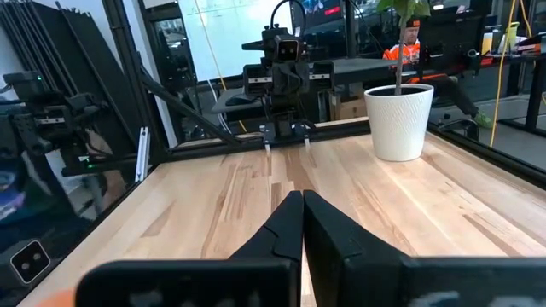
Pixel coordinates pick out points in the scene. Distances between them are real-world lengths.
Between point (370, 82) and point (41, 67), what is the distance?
2.630 meters

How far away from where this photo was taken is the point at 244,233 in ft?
1.332

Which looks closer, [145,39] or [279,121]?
[279,121]

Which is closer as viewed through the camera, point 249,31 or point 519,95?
point 249,31

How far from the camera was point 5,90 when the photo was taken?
633mm

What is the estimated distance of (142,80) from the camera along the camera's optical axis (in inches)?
27.01

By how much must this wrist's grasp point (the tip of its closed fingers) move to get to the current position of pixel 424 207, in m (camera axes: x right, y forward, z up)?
(0.202, 0.293, -0.060)

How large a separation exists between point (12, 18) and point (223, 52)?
1757 millimetres

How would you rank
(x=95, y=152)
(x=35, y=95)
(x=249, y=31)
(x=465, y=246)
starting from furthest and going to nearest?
(x=249, y=31)
(x=95, y=152)
(x=35, y=95)
(x=465, y=246)

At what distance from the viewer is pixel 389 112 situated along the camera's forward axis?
517 mm

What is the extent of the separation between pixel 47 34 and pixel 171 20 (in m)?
1.366

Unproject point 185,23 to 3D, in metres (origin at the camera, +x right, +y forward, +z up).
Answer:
(-1.029, 3.035, 1.439)

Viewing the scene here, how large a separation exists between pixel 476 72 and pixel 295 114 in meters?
2.116

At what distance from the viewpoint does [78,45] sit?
2.457 meters

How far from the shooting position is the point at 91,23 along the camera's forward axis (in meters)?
2.634

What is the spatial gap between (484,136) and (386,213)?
277.0 centimetres

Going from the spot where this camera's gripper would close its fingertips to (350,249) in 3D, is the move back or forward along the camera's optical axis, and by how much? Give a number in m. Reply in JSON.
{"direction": "back", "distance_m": 0.048}

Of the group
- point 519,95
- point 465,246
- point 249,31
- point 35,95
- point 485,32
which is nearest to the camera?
point 465,246

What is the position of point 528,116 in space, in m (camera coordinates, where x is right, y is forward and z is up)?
(2.397, 2.635, 0.360)

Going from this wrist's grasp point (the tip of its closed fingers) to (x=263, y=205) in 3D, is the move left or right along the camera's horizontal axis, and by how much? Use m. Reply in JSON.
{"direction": "left", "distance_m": 0.037}

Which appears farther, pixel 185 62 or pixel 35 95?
pixel 185 62

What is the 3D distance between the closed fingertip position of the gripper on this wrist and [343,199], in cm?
36.2

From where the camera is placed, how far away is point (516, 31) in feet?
7.824

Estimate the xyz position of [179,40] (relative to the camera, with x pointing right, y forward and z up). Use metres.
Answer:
(-1.203, 3.337, 1.375)

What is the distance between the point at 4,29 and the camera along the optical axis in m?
2.210

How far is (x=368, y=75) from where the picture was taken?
3.522ft

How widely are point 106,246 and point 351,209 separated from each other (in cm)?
38.0
